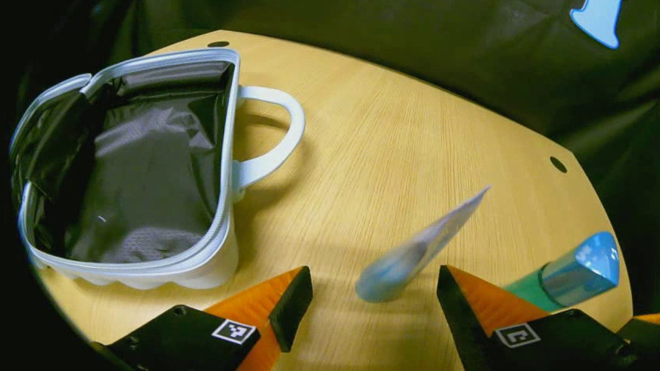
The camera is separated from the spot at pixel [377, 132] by 32.7 cm.
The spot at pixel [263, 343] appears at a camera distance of 7.8 cm.
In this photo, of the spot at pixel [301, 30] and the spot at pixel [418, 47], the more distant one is the spot at pixel [301, 30].
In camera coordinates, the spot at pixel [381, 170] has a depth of 28.1 cm.
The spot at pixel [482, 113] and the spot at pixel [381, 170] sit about 33.8 cm from each other.
